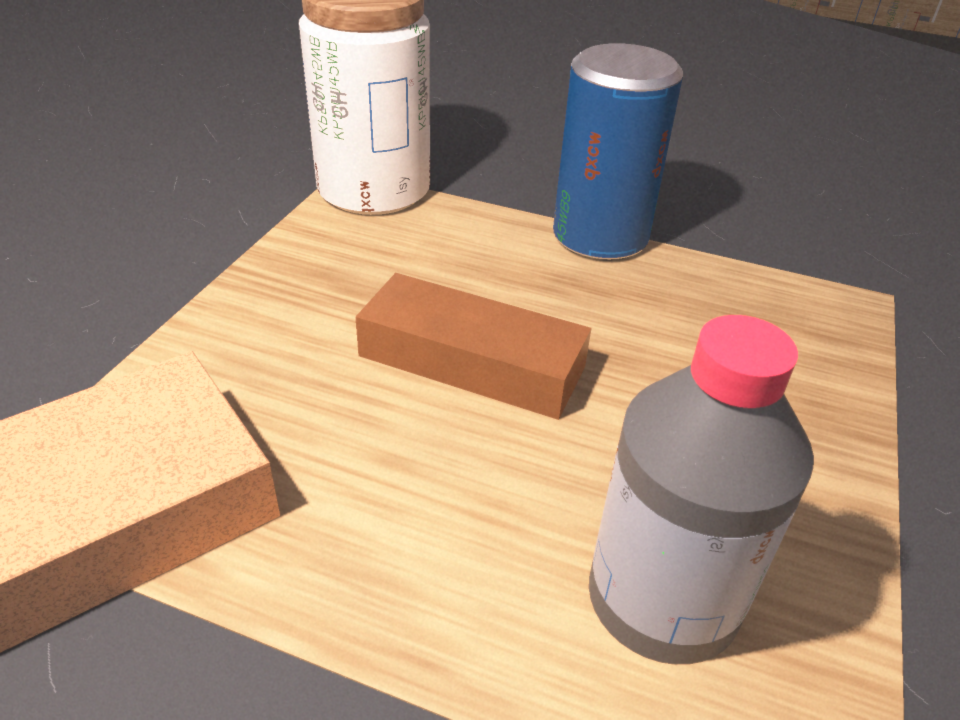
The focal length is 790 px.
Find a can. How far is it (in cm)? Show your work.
Pixel: (614, 148)
Opposite edges: (603, 260), (630, 44)
Apparent size = √((630 - 603)² + (260 - 44)²) = 218 px
Actual size ≈ 13.3 cm
Distance = focal length × actual size / apparent size = 790 × 13.3 / 218 = 48.2 cm
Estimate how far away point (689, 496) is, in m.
0.253
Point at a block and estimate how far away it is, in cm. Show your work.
Pixel: (474, 343)
Opposite edges: (456, 386), (483, 297)
Apparent size = √((483 - 456)² + (386 - 297)²) = 93 px
Actual size ≈ 5.3 cm
Distance = focal length × actual size / apparent size = 790 × 5.3 / 93 = 45.0 cm
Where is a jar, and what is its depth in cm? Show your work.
Pixel: (368, 101)
Opposite edges: (308, 107), (429, 107)
Apparent size = 429 - 308 = 121 px
Actual size ≈ 7.9 cm
Distance = focal length × actual size / apparent size = 790 × 7.9 / 121 = 51.6 cm
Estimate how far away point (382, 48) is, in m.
0.482
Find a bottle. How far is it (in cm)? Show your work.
Pixel: (701, 495)
Opposite edges: (617, 448), (787, 527)
Apparent size = √((787 - 617)² + (527 - 448)²) = 187 px
Actual size ≈ 6.2 cm
Distance = focal length × actual size / apparent size = 790 × 6.2 / 187 = 26.2 cm
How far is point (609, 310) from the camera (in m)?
0.487
